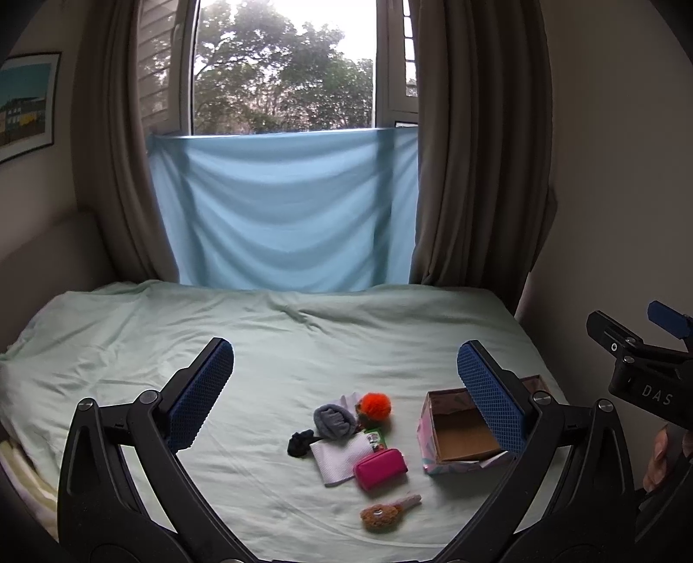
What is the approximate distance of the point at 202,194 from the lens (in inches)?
39.71

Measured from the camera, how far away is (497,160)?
30.67 inches

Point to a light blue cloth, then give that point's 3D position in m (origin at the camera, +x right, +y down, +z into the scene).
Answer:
[281, 207], at (-0.260, -0.248, 1.044)

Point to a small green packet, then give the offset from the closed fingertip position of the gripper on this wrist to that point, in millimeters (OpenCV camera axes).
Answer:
[374, 436], offset (61, 321, 353)

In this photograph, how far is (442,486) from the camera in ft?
1.219

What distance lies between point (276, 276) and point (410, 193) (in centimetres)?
68.2

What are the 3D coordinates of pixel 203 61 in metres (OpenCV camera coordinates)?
(-0.661, -0.966, 0.821)

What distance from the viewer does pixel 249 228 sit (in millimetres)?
1076

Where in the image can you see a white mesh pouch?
(340, 461)

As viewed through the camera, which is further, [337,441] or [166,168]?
[166,168]

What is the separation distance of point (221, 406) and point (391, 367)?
45.6cm

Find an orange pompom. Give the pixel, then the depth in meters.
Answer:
(375, 404), 0.519 meters

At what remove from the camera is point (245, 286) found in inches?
46.71

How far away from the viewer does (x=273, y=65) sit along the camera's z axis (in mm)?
863

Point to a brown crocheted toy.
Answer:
[384, 515]

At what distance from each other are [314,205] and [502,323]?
84.2 cm

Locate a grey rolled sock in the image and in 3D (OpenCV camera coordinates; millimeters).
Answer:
(333, 421), at (-25, 313, 484)

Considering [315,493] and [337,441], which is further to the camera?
[337,441]

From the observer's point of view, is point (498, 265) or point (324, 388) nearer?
point (324, 388)

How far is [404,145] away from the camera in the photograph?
0.952 m

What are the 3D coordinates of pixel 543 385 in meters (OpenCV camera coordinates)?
(0.466, 0.275, 0.454)

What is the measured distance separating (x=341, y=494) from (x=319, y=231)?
3.060 feet

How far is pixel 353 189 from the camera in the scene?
1025mm
